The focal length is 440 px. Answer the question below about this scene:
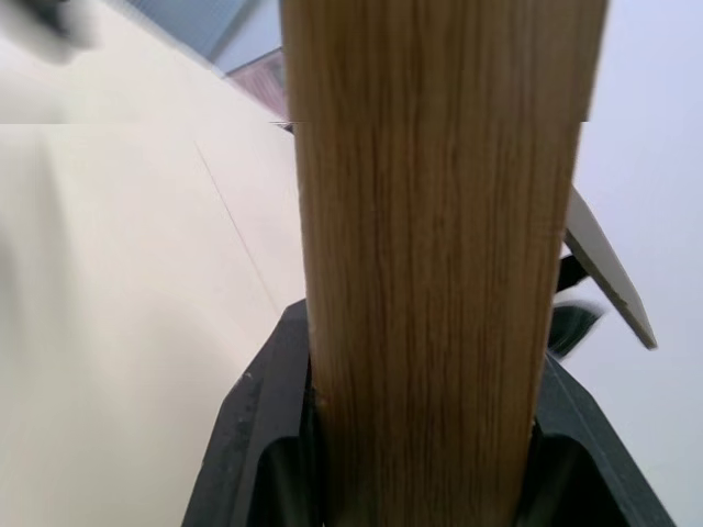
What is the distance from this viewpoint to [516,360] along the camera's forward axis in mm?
55

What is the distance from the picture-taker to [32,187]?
0.737 ft

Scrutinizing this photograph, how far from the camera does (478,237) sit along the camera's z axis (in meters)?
0.051

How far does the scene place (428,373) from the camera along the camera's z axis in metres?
0.055

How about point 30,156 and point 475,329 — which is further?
point 30,156

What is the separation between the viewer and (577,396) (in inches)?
2.48

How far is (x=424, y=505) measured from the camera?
0.061 meters

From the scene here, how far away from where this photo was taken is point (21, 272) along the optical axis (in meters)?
0.187

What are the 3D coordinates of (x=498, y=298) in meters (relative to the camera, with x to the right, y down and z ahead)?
(0.019, 0.004, 0.053)

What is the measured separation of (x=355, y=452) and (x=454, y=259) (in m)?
0.030

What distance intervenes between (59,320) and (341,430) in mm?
175

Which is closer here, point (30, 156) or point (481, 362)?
point (481, 362)

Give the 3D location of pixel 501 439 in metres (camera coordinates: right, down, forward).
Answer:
(0.021, 0.024, 0.058)

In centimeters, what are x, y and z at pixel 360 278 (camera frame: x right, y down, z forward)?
(0.2, 0.2, 5.3)

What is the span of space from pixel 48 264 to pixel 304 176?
19.9 cm

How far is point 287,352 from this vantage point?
70mm

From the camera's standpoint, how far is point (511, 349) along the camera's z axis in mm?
54

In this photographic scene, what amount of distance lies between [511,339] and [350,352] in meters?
0.020

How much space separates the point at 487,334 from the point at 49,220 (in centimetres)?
23.6

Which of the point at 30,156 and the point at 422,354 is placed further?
the point at 30,156
